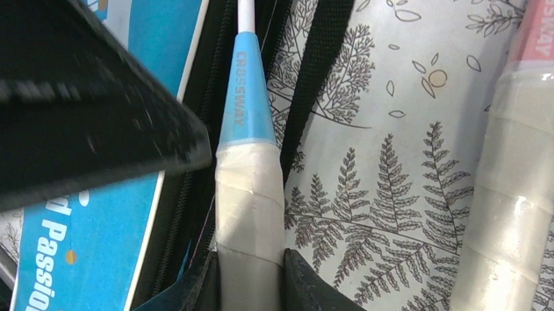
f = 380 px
Does the direction the gripper faces take it within 5 centimetres of the pink cover at (548,38)?
(1) Yes
(2) No
=> (2) No
Does the end effector have to travel left to line up with the blue cover at (82,229)?
(1) Yes
(2) No
=> (1) Yes
Tell me how much farther the gripper must advance to line up with the pink cover at (548,38).
(1) 4.5 centimetres
(2) 2.4 centimetres
(3) 8.4 centimetres
(4) 15.7 centimetres
=> (1) 4.5 centimetres
How far ahead, along the approach direction, is the blue cover at (82,229) from the gripper fingers?
(1) 8.8 centimetres
(2) 5.1 centimetres
=> (2) 5.1 centimetres
